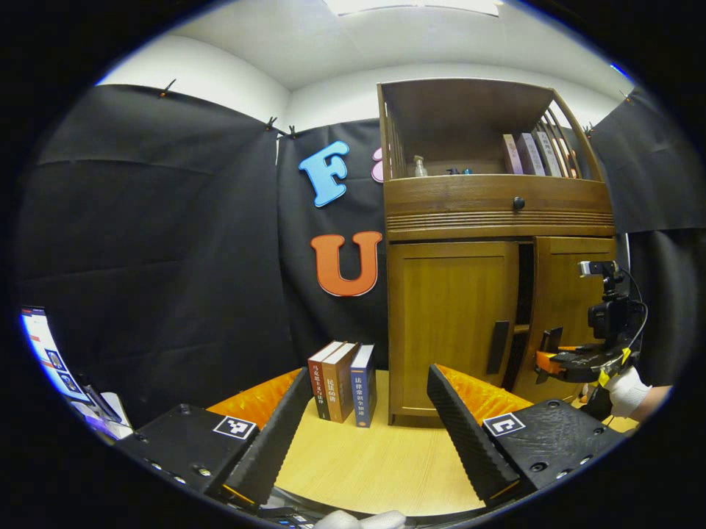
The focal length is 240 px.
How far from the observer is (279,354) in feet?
2.97

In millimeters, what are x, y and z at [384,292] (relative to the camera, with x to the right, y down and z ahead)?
(124, 126, 906)

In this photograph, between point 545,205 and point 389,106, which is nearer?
point 545,205

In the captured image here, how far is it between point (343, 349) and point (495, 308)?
39.4 cm

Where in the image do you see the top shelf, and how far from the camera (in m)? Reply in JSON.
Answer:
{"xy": [478, 159], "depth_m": 0.701}

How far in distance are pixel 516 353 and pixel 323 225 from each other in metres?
0.87

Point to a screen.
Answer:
[47, 357]

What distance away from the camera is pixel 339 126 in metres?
0.95

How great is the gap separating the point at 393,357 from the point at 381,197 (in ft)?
2.26

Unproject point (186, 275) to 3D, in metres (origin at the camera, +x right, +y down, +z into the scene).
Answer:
(-0.545, 0.036, 0.629)

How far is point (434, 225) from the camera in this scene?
427mm

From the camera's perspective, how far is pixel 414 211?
440 millimetres

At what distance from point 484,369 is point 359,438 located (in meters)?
0.40

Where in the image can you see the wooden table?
(375,469)

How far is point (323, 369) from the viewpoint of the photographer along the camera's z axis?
51.8 cm

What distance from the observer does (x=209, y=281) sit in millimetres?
696

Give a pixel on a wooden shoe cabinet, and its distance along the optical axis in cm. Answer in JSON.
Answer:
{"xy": [493, 213], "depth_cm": 38.6}

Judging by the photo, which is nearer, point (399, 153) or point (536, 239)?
point (536, 239)

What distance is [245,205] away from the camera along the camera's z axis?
833mm

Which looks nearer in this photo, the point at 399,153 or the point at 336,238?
the point at 399,153

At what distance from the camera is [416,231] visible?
0.44m
